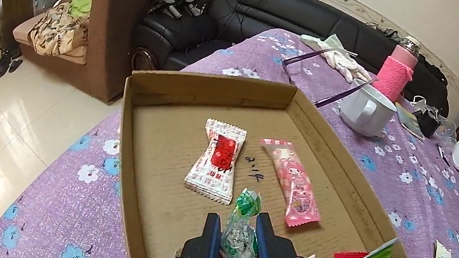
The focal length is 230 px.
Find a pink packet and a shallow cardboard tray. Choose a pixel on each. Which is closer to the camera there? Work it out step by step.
Pink packet: pixel (293, 183), depth ≈ 18.4 cm
Shallow cardboard tray: pixel (210, 86), depth ≈ 23.2 cm
Comparison: 18.4 < 23.2
Closer: pink packet
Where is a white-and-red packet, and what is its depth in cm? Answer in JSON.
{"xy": [216, 163], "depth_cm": 18.0}
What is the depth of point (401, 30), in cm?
109.9
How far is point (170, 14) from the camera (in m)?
1.029
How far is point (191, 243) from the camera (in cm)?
9.4
